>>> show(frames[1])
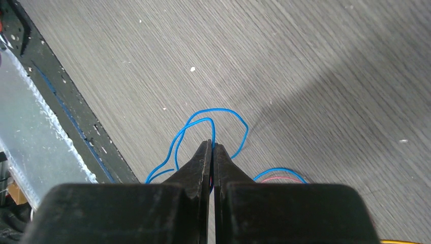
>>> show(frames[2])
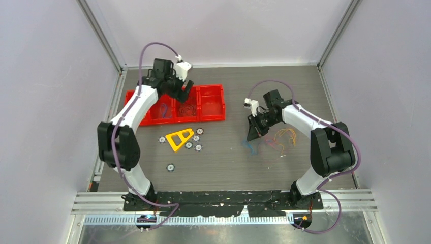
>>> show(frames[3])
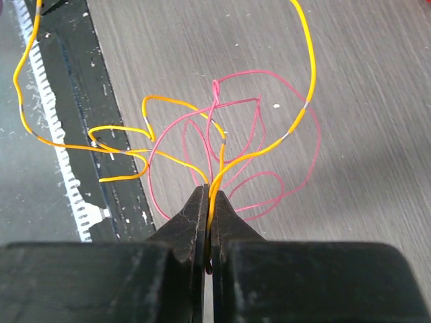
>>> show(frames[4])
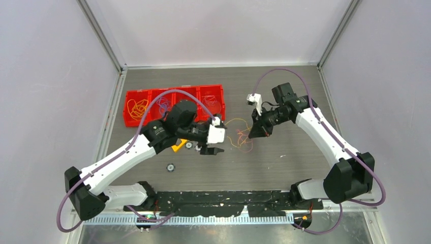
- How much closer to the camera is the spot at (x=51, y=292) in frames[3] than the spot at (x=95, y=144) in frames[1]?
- 32.5 centimetres
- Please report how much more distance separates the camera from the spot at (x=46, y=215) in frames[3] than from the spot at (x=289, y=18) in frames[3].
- 14.6 centimetres
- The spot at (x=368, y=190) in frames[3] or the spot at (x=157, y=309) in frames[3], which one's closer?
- the spot at (x=157, y=309) in frames[3]
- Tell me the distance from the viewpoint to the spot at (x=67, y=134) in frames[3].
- 41.3 centimetres
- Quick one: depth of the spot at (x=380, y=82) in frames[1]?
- 14.1 centimetres
